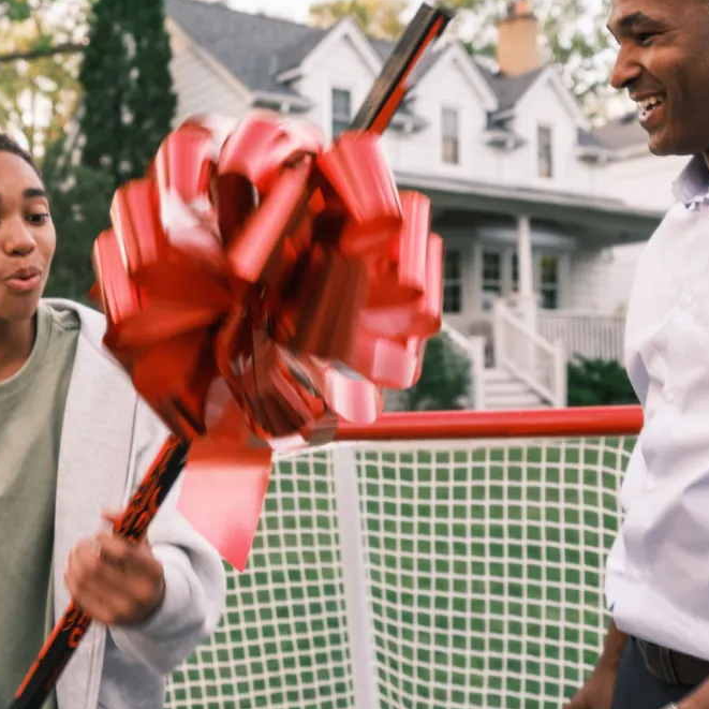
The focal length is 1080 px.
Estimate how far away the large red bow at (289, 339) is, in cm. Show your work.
Opposite edges: (438, 235), (182, 514)
Real size ≈ 32.6 cm
Size in the image = √((438 − 182)² + (514 − 235)²) = 379 px
Depth = focal length × real size ÷ size in the image = 1080 × 32.6 ÷ 379 = 92.9 cm
